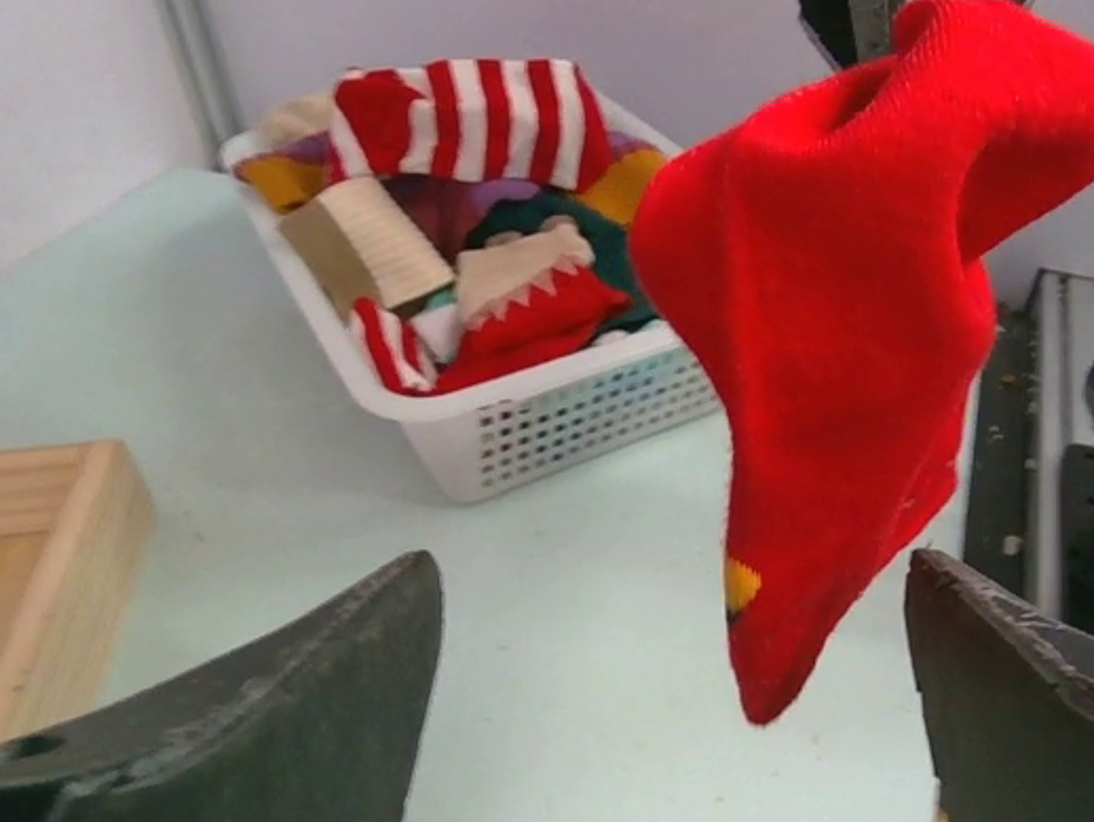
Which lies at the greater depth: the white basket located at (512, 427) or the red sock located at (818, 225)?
The white basket.
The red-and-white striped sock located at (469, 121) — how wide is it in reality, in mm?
67 mm.
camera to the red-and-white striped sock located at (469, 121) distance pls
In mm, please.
512 mm.
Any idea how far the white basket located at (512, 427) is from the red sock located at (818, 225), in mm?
369 mm.
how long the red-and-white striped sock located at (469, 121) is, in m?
0.158 m.
